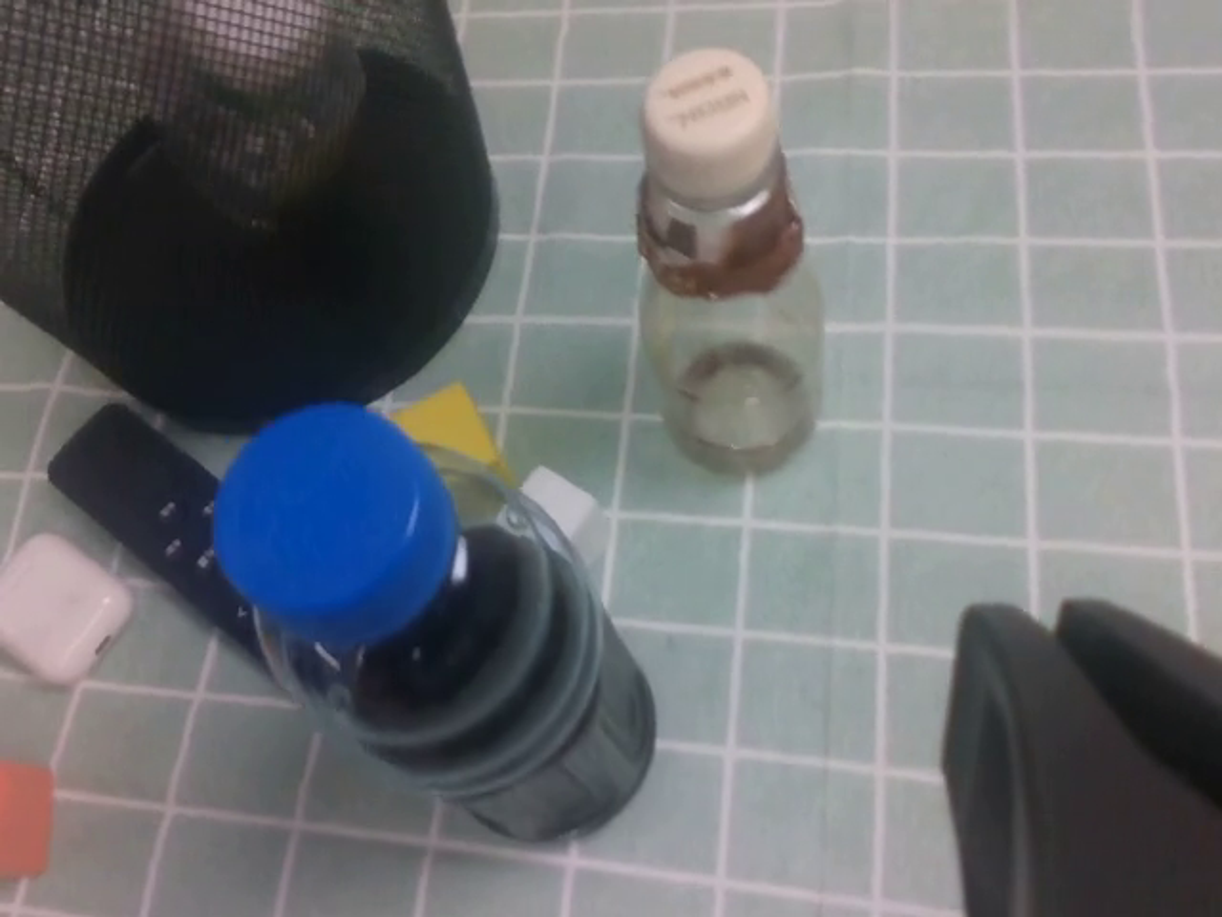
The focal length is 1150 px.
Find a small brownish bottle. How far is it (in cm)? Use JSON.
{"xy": [732, 304], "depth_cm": 32.1}
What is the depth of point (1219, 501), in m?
0.39
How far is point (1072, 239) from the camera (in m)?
0.44
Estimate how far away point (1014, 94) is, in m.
0.47
